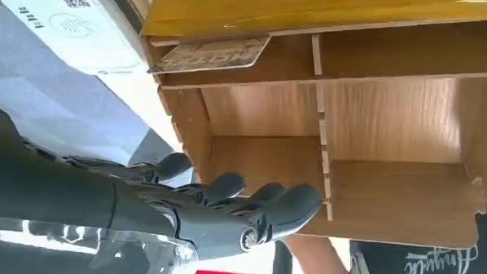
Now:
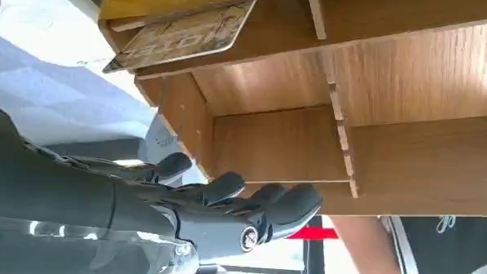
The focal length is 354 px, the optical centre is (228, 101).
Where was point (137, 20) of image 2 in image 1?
[173, 39]
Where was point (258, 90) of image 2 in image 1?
[256, 116]
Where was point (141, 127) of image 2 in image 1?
[120, 153]
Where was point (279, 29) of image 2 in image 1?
[285, 63]
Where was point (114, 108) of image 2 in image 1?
[99, 131]
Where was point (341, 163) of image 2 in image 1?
[321, 186]
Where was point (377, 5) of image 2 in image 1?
[363, 54]
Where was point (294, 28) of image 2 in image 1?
[297, 64]
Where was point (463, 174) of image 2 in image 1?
[423, 210]
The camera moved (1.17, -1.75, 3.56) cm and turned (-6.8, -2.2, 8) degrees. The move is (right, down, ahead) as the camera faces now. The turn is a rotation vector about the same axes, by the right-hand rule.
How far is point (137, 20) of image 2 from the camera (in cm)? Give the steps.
In image 1: (173, 39)
Lens distortion: small
With the camera's turn undone = (173, 39) rotated by (6.8, 2.2, -8) degrees = (174, 3)
Parallax in x = 174 - 137 = 37 px
Pixels from centre = 174 - 228 = -54 px
Depth = (focal length × move right - pixels from centre × move ahead) / parallax = (354 × 1.17 - (-54) × 3.56) / 37 = (414.18 - (-192.24)) / 37 = 606.42 / 37 = 16.4 cm
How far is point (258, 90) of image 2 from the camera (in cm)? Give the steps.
In image 1: (256, 116)
Lens distortion: small
With the camera's turn undone = (256, 116) rotated by (6.8, 2.2, -8) degrees = (269, 69)
Parallax in y = 69 - 90 = -21 px
Pixels from centre = 69 - 101 = -32 px
Depth = (focal length × move down - pixels from centre × move ahead) / parallax = (354 × (-1.75) - (-32) × 3.56) / (-21) = (-619.5 - (-113.92)) / (-21) = -505.58 / (-21) = 24.1 cm
